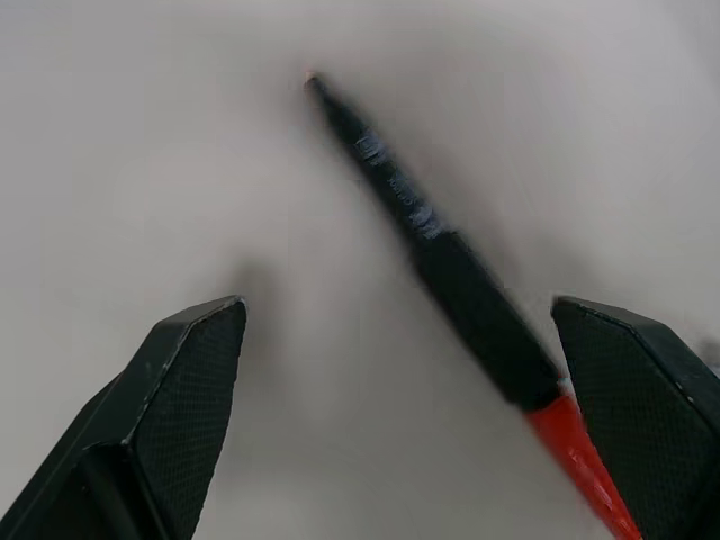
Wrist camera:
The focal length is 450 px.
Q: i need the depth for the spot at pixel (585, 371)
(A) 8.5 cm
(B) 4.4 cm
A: (A) 8.5 cm
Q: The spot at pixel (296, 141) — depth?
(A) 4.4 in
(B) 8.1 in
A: (A) 4.4 in
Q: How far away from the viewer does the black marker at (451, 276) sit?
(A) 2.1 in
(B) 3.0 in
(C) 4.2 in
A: (C) 4.2 in
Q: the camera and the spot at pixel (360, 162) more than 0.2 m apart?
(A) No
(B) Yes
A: (A) No
